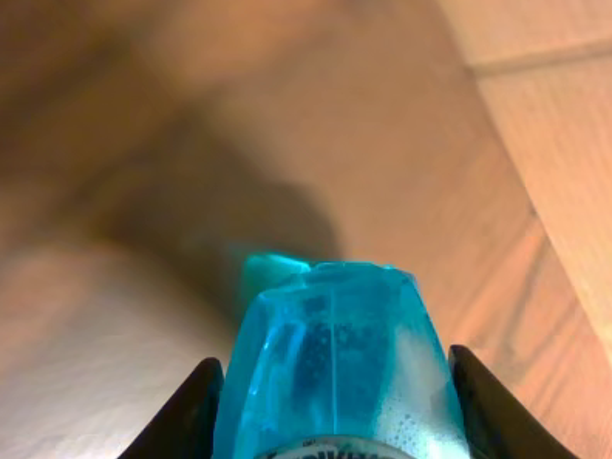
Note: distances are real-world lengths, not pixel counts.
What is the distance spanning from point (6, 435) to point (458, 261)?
205mm

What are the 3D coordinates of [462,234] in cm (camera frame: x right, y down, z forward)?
(8.3, 0.2, 26.1)

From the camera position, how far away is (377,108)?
8.65 inches

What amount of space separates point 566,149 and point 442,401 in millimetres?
227

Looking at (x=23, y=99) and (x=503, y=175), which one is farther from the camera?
(x=503, y=175)

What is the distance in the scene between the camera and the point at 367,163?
218 millimetres

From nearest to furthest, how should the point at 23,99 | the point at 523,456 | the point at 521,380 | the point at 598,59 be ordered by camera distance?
1. the point at 523,456
2. the point at 23,99
3. the point at 598,59
4. the point at 521,380

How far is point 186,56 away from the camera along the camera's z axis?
0.166m

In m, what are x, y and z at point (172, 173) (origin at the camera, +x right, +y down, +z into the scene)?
(-0.044, -0.018, 0.166)

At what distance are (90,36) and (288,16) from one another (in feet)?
0.243

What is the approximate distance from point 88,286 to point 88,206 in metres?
0.024

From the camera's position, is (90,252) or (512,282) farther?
(512,282)

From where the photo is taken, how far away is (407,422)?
0.074 metres

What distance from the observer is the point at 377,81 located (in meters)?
0.219

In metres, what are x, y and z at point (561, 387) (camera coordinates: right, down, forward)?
(0.174, 0.107, 0.337)

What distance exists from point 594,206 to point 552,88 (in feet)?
0.265

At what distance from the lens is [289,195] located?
7.67 inches

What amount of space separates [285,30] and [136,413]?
0.475 ft

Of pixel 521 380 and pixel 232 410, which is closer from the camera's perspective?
pixel 232 410

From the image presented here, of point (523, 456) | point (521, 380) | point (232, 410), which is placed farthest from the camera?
point (521, 380)

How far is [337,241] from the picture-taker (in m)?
0.211

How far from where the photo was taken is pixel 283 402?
77 mm

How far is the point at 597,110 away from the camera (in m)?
0.237
